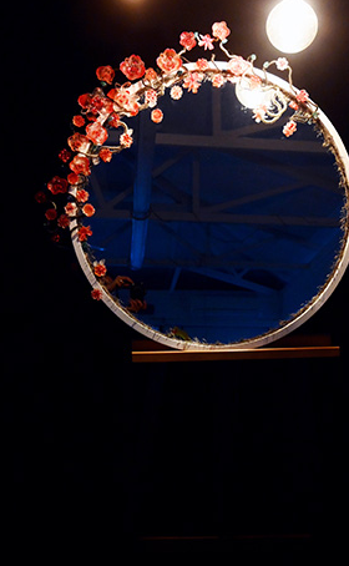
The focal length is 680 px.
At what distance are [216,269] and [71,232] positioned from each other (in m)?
0.32

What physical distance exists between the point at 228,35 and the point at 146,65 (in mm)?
210

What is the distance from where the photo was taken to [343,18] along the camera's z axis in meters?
1.67

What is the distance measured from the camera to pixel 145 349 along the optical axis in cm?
142

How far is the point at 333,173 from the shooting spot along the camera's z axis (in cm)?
147

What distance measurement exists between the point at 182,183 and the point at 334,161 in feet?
1.12

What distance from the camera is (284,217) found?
1456 millimetres

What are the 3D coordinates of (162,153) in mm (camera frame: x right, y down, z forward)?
(-26, -274, 1443)

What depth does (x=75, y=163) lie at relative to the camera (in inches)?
57.1

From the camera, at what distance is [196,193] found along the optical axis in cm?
145

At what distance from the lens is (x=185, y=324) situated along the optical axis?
1.44 metres

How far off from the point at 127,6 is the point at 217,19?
22 centimetres

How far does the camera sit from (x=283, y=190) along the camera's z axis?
1.46m

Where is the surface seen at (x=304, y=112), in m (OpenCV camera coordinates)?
(0.29, -0.37, 1.48)

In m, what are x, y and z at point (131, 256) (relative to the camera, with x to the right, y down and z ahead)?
(-0.09, -0.06, 1.43)

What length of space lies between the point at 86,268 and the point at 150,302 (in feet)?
0.50

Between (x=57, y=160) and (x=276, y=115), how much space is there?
51cm

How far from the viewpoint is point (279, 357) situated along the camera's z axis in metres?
1.39
